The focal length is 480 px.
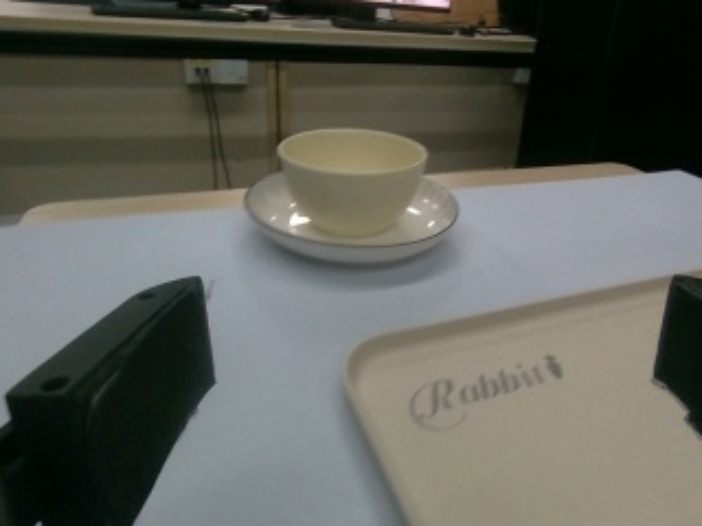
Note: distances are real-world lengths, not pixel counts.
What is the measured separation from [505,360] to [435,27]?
138.8 centimetres

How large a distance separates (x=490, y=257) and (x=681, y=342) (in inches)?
12.62

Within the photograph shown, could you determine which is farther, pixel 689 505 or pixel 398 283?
pixel 398 283

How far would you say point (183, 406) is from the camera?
8.2 centimetres

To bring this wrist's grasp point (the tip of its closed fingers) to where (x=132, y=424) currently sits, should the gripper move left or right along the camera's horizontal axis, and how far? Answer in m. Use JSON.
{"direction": "left", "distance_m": 0.048}

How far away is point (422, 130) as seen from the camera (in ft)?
5.57

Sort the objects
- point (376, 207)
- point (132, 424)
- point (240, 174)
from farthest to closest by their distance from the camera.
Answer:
point (240, 174) → point (376, 207) → point (132, 424)

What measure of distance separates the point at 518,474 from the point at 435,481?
0.04 metres

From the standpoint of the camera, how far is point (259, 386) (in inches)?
10.23

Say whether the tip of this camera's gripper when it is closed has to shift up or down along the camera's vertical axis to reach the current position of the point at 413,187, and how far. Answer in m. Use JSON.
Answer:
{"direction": "up", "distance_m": 0.068}

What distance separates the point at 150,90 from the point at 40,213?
968mm

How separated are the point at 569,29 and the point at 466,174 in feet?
3.03

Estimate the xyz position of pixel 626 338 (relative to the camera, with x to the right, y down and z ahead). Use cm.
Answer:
(18.1, 5.0, 30.0)

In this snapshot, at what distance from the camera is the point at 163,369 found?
76mm

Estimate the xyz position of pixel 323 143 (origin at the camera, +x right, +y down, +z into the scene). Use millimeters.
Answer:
(-24, -107, 431)

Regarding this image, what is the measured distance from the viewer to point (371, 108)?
5.239 feet

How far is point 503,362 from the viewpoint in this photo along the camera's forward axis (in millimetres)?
277

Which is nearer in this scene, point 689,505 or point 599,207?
point 689,505

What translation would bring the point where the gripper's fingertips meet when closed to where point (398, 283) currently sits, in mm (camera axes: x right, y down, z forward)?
(18, 8, 241)

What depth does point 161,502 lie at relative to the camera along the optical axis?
0.20 metres

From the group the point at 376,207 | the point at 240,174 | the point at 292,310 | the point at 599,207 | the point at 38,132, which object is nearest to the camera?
the point at 292,310

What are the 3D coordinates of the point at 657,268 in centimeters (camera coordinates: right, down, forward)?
(26.3, 0.5, 39.0)

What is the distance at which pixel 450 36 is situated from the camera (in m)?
1.31

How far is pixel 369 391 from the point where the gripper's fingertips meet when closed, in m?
0.15

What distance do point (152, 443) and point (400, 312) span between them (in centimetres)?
25.9

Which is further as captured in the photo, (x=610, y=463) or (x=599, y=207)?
(x=599, y=207)

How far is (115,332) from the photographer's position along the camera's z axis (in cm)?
7.2
